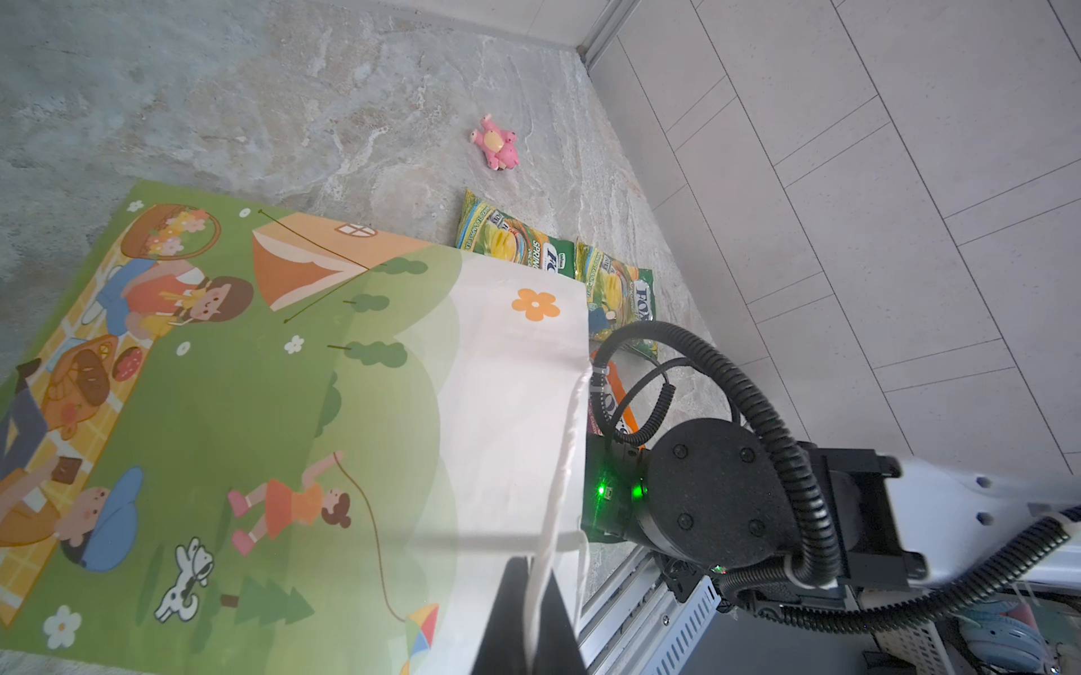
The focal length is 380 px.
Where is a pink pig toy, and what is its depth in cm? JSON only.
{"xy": [497, 142], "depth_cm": 48.5}
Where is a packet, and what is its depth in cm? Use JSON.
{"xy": [493, 233], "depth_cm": 43.6}
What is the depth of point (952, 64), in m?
0.44
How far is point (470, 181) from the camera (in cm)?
47.3
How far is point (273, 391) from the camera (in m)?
0.18
